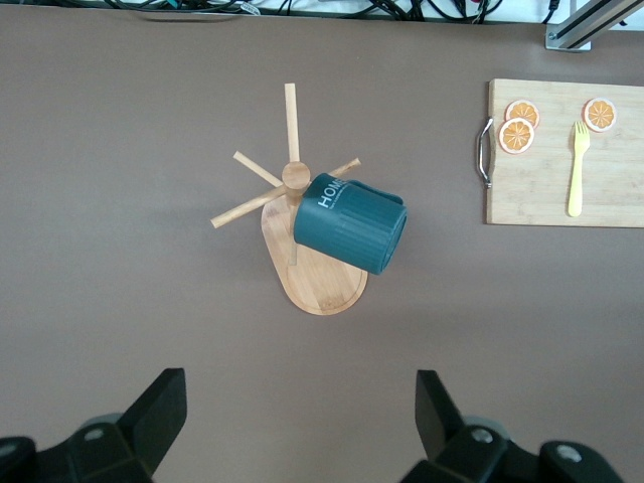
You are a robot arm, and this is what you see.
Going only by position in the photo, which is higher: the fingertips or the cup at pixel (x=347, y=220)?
The cup at pixel (x=347, y=220)
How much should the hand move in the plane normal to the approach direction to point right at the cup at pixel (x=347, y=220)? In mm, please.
Right 32 mm, up 67 mm
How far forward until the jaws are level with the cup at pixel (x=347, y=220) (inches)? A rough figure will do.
9 in
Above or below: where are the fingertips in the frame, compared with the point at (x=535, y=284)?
Below
